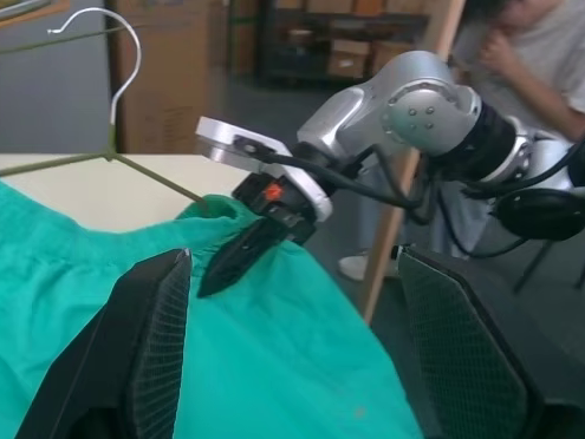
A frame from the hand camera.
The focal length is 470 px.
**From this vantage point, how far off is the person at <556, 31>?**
About 103 cm.

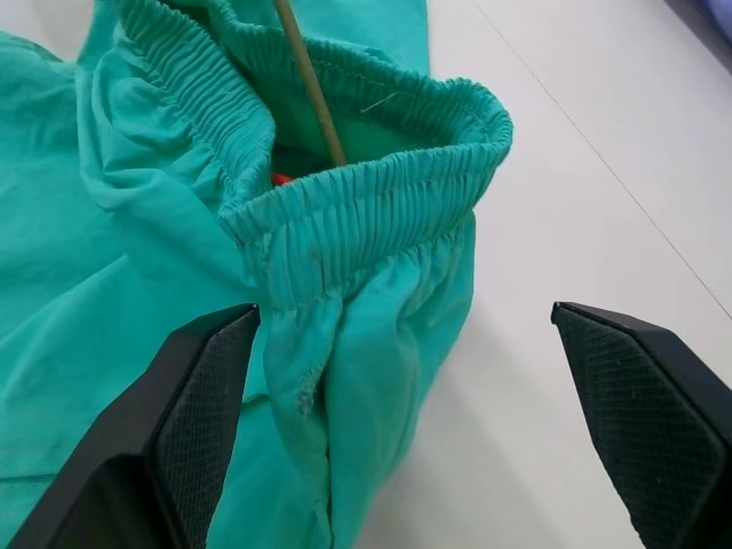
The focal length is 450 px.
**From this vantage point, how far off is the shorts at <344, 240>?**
About 10 cm.

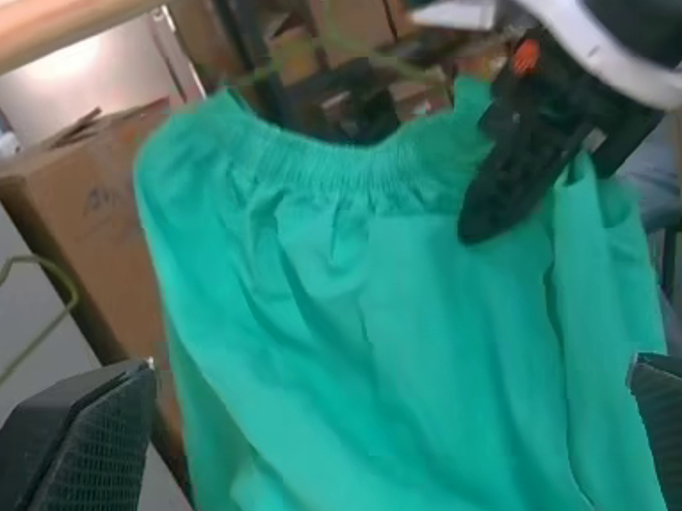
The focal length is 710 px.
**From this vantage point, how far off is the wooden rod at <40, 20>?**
About 32 cm.

